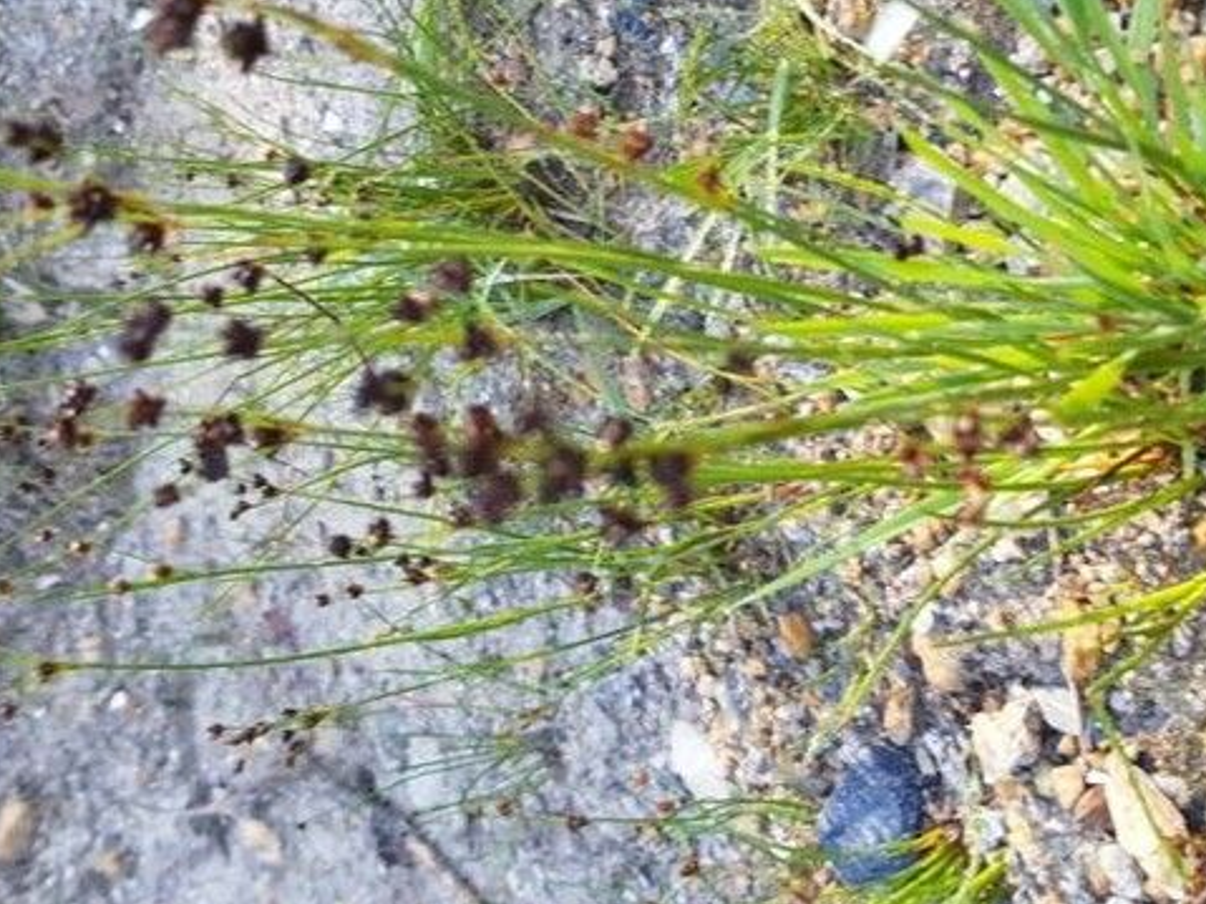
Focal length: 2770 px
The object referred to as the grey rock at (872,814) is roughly 0.042m long.
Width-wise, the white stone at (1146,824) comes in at 0.019m.
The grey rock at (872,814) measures 0.027m across.
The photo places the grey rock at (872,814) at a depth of 0.803m.
